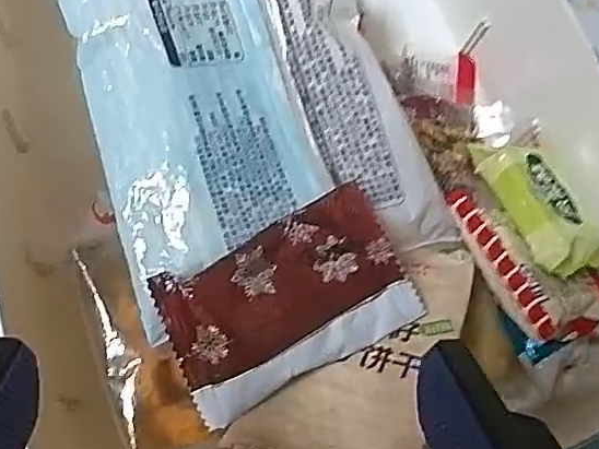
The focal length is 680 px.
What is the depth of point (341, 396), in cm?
20.3
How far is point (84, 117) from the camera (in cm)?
31.3
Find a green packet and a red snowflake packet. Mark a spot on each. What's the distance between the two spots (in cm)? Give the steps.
Green packet: at (566, 245), depth ≈ 23.3 cm
Red snowflake packet: at (312, 288), depth ≈ 21.4 cm
Gap across the image ≈ 10.3 cm
Depth gap = 23.3 - 21.4 = 1.9 cm
Total distance = √(gap across the image² + depth gap²) = √(10.3² + 1.9²) = 10.5 cm
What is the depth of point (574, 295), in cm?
23.1
